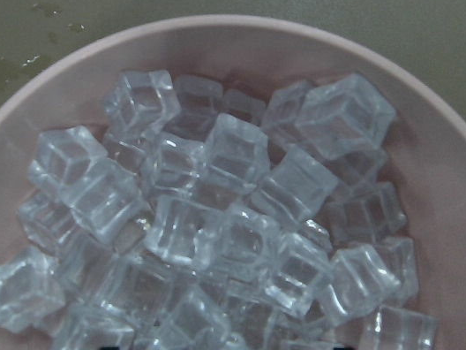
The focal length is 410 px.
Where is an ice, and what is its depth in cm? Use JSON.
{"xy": [21, 292], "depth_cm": 15.7}
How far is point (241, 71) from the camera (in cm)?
16.3
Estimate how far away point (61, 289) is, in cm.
16.4
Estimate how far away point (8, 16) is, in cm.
23.7
